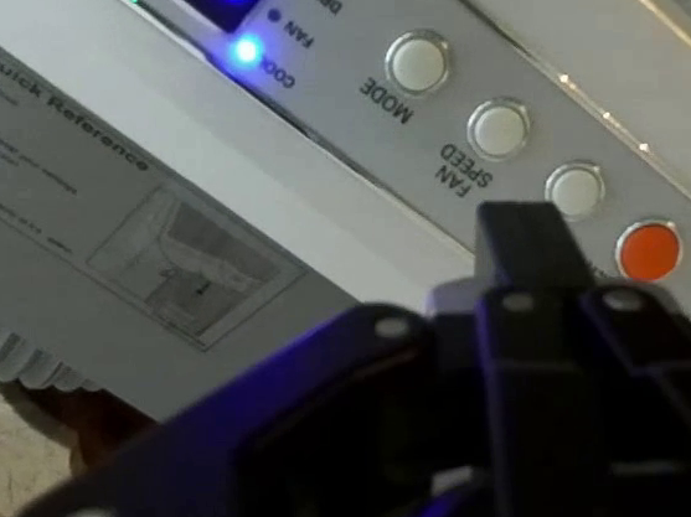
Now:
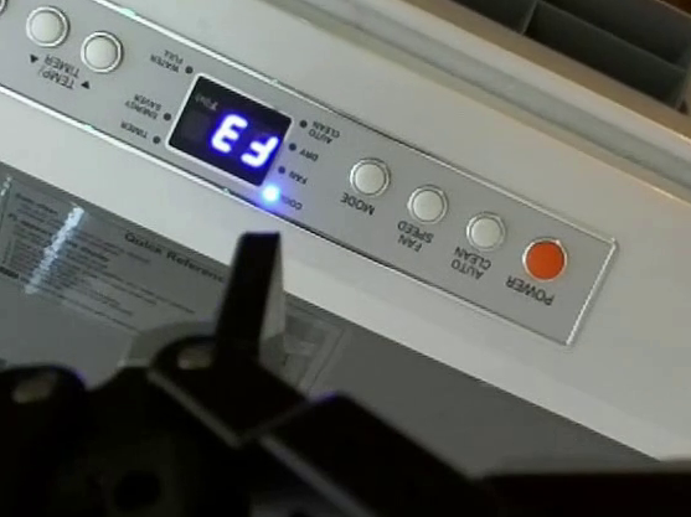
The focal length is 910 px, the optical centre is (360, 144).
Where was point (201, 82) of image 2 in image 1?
out of view
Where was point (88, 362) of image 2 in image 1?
out of view
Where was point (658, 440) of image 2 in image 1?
out of view
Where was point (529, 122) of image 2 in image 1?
[690, 30]
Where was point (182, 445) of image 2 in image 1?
on the gripper
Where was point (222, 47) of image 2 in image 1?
out of view
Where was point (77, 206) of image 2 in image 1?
out of view
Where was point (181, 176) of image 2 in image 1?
out of view
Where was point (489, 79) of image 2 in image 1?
out of view
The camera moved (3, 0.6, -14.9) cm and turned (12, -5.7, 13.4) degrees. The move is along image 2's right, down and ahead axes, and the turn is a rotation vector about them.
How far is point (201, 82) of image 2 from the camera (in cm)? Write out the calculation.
Same point in image 1: out of view, so can't triangulate
Depth by eye ≈ 35.1 cm
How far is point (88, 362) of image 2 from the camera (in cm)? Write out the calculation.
Same point in image 1: out of view, so can't triangulate
Depth by eye ≈ 42.2 cm
